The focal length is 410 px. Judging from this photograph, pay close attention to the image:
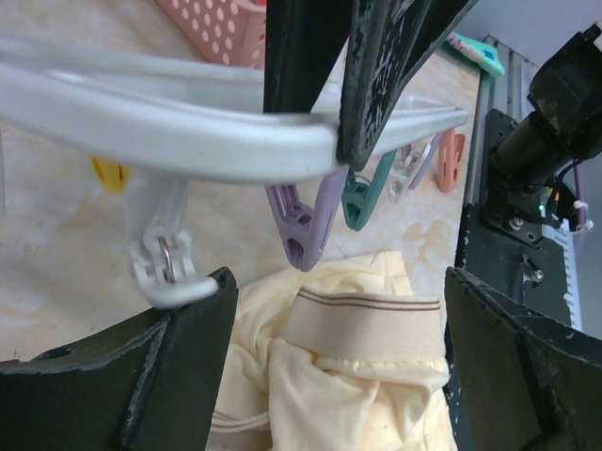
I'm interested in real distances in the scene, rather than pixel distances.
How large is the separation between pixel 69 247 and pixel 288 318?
0.437ft

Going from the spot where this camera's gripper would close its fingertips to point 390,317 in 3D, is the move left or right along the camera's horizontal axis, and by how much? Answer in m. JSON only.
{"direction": "right", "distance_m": 0.033}

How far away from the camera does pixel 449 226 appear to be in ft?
1.187

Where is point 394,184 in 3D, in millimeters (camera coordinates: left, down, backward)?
(-86, -37, -366)

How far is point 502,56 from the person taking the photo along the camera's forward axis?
0.597m

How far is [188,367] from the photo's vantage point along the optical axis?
106 millimetres

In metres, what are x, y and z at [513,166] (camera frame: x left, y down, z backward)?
(-0.221, -0.061, -0.403)

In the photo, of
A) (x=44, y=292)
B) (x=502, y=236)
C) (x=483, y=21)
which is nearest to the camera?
(x=44, y=292)

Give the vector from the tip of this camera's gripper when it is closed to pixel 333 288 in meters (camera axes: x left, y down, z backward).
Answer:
(-0.008, 0.024, -0.130)

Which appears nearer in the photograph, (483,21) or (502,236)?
(502,236)

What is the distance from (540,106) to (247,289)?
1.034ft

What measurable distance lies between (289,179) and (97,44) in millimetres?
326

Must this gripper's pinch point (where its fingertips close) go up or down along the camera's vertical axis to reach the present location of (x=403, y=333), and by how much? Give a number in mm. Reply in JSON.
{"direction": "down", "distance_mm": 37}

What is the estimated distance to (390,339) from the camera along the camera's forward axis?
8.21 inches

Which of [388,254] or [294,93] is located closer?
[294,93]

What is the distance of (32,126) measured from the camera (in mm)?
86

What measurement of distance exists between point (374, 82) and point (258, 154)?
0.109 feet

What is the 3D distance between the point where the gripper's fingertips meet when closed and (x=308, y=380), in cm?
8.6

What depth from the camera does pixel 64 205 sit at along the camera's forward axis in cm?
25.9

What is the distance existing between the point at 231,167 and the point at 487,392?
3.36 inches

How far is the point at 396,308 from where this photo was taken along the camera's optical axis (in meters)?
0.211

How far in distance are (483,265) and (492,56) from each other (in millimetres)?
361

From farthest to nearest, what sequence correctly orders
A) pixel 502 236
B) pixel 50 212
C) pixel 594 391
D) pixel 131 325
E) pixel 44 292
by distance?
pixel 502 236 > pixel 50 212 > pixel 44 292 > pixel 131 325 > pixel 594 391

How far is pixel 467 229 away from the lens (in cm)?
36.6

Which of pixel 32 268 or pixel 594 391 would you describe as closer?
pixel 594 391

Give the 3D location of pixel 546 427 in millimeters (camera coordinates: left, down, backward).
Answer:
(-46, 38, -71)

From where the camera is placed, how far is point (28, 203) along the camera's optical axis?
253mm
